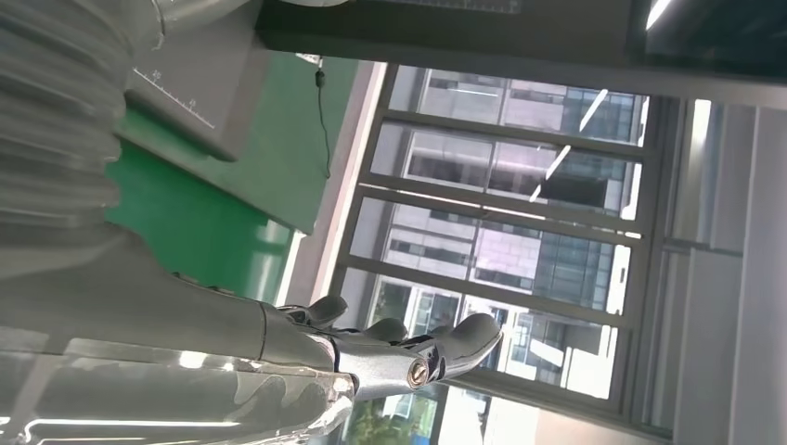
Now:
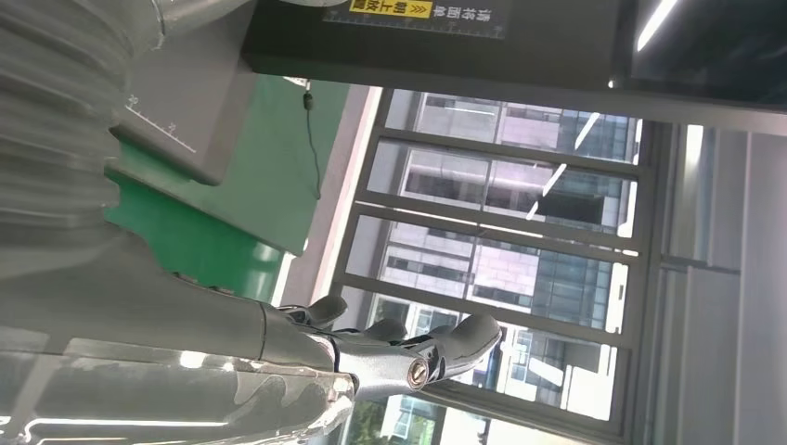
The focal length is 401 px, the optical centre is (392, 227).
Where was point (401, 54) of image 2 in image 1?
[415, 30]
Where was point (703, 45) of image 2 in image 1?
[716, 20]
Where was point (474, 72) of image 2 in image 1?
[488, 48]
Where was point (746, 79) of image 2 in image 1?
[759, 53]
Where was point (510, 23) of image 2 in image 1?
out of view
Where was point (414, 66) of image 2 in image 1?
[428, 42]
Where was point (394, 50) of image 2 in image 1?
[409, 26]
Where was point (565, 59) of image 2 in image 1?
[579, 35]
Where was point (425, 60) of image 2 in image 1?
[439, 36]
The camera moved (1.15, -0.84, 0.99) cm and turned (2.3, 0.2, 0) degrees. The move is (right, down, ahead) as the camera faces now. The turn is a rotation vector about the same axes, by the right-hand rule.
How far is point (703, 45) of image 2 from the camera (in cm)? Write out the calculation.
Match in image 1: (716, 20)
Lens distortion: small
Without the rotation = (716, 20) rotated by (-2.3, -0.2, 0) degrees = (707, 41)
Parallax in x = 707 - 703 = 4 px, too small to triangulate
Depth by eye ≈ 29.7 cm
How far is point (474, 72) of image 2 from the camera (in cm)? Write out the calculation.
Match in image 1: (488, 48)
Lens distortion: small
Without the rotation = (488, 48) rotated by (-2.3, -0.2, 0) degrees = (485, 67)
Parallax in x = 485 - 474 = 11 px
Pixels from centre = 485 - 392 = 93 px
Depth = (focal length × move right - pixels from centre × move ahead) / parallax = (401 × 1.15 - 93 × 0.99) / 11 = (461.15 - 92.07) / 11 = 369.08 / 11 = 33.6 cm
